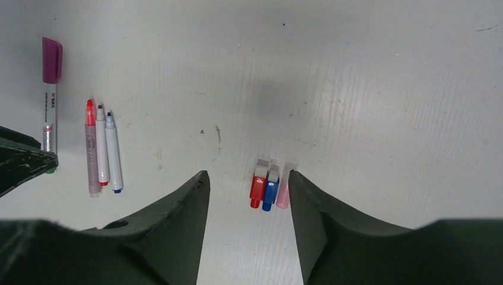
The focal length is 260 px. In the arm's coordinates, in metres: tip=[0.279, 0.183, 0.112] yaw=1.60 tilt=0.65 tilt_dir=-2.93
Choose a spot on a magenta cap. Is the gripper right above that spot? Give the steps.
Magenta cap: pixel (51, 47)
Spot straight below the gripper: (265, 139)
Error right in the image ~ -0.204 m
Error up in the image ~ 0.087 m
Image right, in the arm's axes = (cos(yaw), sin(yaw)) = (cos(1.60), sin(1.60)) = (-0.029, 1.000)
Image up, in the arm's axes = (-sin(yaw), cos(yaw)) = (-1.000, -0.029)
Move = error right * image right + error up * image up = -0.204 * (-0.029, 1.000) + 0.087 * (-1.000, -0.029) = (-0.081, -0.207) m
Target = tip + move = (0.279, 0.183) + (-0.081, -0.207) = (0.198, -0.024) m
Distance to move = sqrt((-0.081)**2 + (-0.207)**2) = 0.222 m
Lined up (within 0.02 m)? 0.222 >= 0.02, so no
